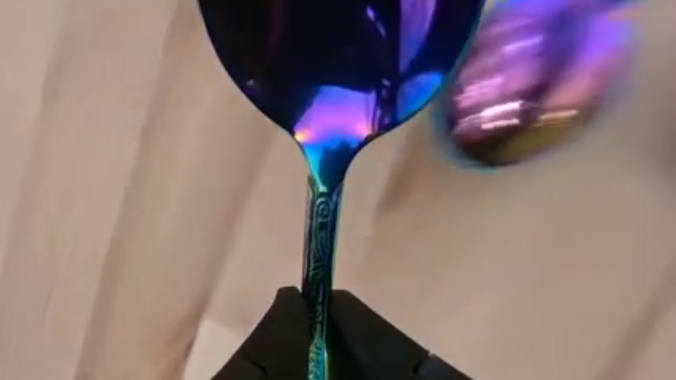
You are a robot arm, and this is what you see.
What's the camera depth reading for point (586, 260)?
1: 7 inches
2: 11 inches
Answer:
1
how much behind point (388, 116) is point (263, 187)
1: 2 inches
2: 4 inches
3: 10 inches
4: 6 inches
Answer:
2
Depth of point (573, 157) minus depth of point (341, 336)?
1: 3 inches
2: 7 inches
3: 14 inches
4: 29 inches
Answer:
1
What's the distance from my viewpoint to point (138, 271)?
1: 8 inches
2: 16 inches
Answer:
1
Please determine how far apart point (388, 116) and point (10, 224) are.
1: 77 inches
2: 35 inches
3: 16 inches
4: 7 inches
Answer:
4
